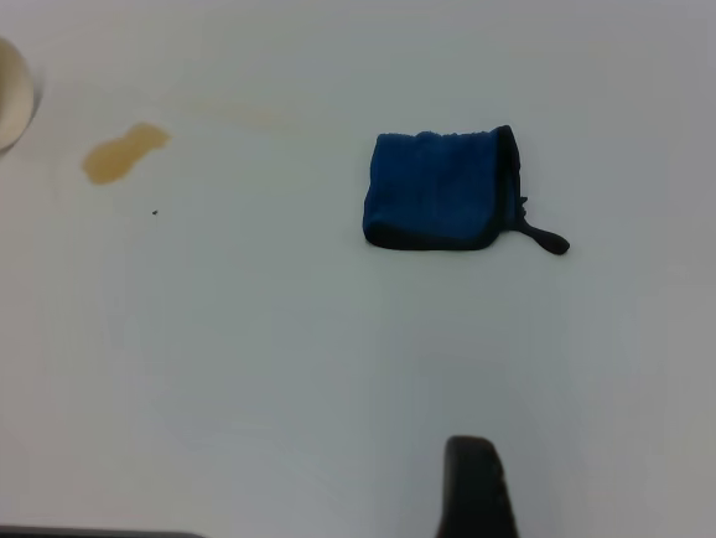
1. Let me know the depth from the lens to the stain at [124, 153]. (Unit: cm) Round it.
63
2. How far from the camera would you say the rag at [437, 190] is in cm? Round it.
59
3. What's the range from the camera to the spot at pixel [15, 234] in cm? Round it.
58
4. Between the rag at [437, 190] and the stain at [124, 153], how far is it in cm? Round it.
26
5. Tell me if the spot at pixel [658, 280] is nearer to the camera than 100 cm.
yes
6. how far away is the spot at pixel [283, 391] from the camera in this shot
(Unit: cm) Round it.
51
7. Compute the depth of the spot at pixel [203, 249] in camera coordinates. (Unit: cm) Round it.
57
